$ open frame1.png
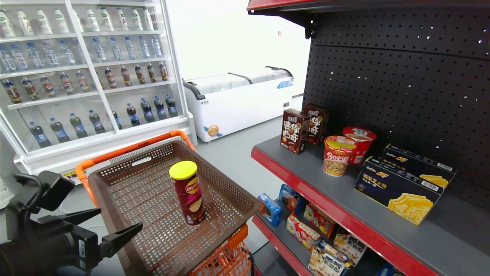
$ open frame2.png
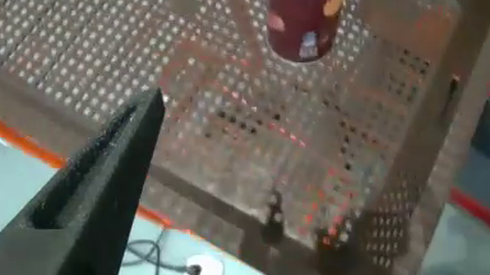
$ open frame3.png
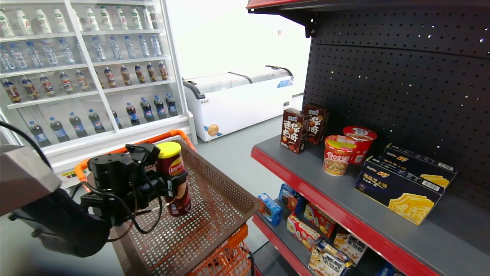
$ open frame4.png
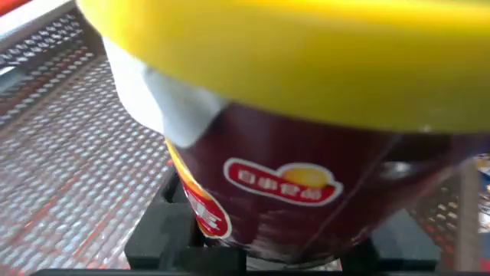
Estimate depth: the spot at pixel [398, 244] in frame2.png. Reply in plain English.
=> Around 27.2 centimetres.
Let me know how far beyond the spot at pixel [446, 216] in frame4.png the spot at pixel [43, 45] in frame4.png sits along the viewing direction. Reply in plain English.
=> I'd say 8.8 centimetres.
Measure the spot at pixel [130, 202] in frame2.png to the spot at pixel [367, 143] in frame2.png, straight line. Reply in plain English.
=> ~30.4 centimetres
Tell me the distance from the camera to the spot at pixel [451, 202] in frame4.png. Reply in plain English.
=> Maybe 24.6 centimetres.
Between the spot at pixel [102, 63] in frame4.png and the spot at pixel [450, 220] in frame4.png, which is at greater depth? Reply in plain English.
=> It's the spot at pixel [102, 63] in frame4.png.
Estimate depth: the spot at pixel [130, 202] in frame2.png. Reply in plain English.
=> About 10.9 centimetres from the camera.
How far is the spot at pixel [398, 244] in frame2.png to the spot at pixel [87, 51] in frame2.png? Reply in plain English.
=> Close to 34.5 centimetres.
